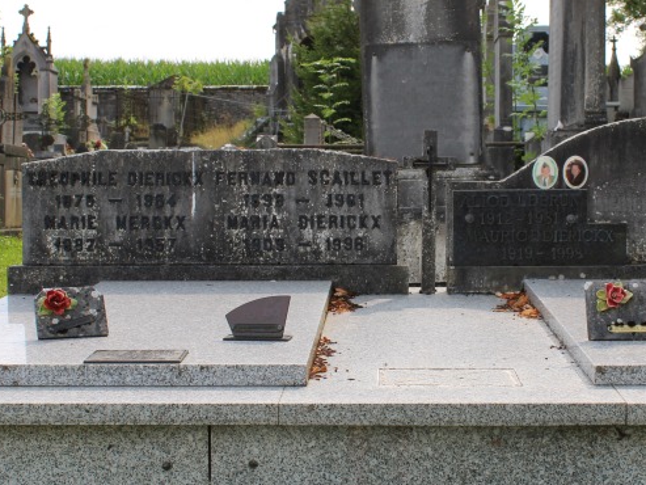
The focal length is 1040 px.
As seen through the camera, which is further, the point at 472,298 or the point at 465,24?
the point at 465,24

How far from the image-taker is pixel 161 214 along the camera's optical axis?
19.0 ft

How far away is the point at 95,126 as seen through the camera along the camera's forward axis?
26889 millimetres

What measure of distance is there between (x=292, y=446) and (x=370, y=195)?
105 inches

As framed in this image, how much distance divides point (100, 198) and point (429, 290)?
1893mm

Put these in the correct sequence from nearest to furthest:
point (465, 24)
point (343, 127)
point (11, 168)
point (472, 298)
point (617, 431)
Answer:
point (617, 431)
point (472, 298)
point (465, 24)
point (11, 168)
point (343, 127)

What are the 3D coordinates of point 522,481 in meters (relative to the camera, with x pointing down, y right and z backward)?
(0.75, 0.62, -3.18)

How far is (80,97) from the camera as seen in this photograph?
27.5 m

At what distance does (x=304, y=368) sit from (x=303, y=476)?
38 centimetres

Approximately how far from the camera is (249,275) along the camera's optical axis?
5.74 m

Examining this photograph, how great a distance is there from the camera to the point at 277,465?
3228 millimetres

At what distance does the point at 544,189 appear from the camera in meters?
5.90

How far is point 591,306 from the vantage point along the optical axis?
3957 mm

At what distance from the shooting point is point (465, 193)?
231 inches

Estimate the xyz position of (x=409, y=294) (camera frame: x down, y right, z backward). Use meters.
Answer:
(0.29, 0.49, -5.79)

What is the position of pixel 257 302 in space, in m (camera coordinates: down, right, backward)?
(0.24, -0.26, -4.14)

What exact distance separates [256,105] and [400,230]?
3094cm

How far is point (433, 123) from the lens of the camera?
45.5ft

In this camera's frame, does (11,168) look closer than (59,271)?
No

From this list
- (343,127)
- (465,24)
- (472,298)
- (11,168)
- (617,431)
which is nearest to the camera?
(617,431)

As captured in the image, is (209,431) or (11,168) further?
(11,168)

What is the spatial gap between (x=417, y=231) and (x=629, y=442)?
12.5 feet

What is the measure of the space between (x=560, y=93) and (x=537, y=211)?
8.03 m
